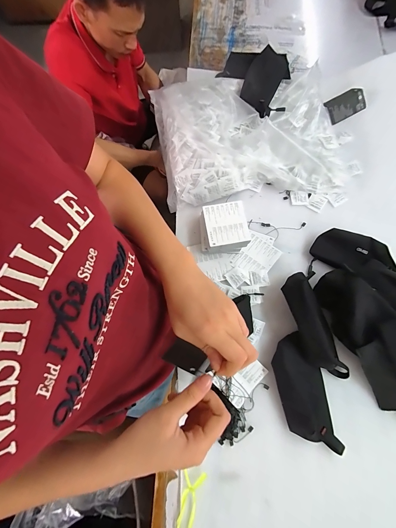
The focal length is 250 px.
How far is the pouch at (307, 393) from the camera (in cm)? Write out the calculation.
Opposite edges: (296, 331), (334, 452)
Actual size ≈ 24.1 cm
Size in pixels = √((334 − 296)² + (452 − 331)²) = 127 px
Distance from the camera = focal length × actual size ÷ size in pixels = 250 × 24.1 ÷ 127 = 47.4 cm
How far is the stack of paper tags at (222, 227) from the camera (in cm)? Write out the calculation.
Opposite edges: (225, 202), (225, 252)
Actual size ≈ 11.4 cm
Size in pixels = 252 − 202 = 50 px
Distance from the camera = focal length × actual size ÷ size in pixels = 250 × 11.4 ÷ 50 = 57.0 cm
